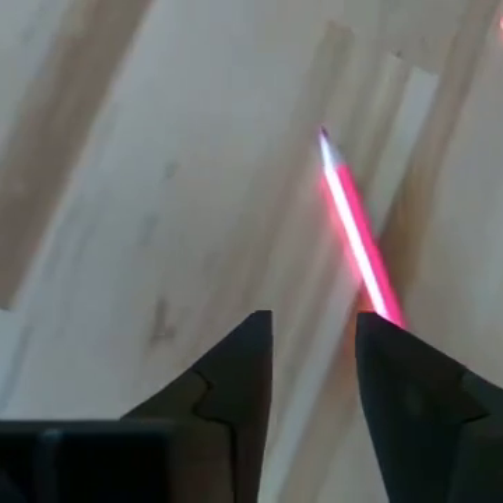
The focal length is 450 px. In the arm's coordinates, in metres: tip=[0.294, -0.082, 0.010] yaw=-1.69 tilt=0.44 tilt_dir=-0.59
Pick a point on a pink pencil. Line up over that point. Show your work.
Pink pencil: at (358, 241)
Spot straight below the gripper: (296, 323)
Offset right in the image ≈ 0.019 m
Offset up in the image ≈ 0.024 m
Image right, in the arm's axes = (cos(yaw), sin(yaw)) = (cos(-1.69), sin(-1.69)) = (-0.119, -0.993)
Image up, in the arm's axes = (-sin(yaw), cos(yaw)) = (0.993, -0.119)
Move = offset right × image right + offset up × image up = 0.019 × (-0.119, -0.993) + 0.024 × (0.993, -0.119) = (0.022, -0.022) m
Goal = tip + move = (0.294, -0.082) + (0.022, -0.022) = (0.316, -0.104) m
Length of the move = √(0.022² + (-0.022)²) = 0.031 m
Lined up to begin with (within 0.02 m)? 0.031 ≥ 0.02, so no
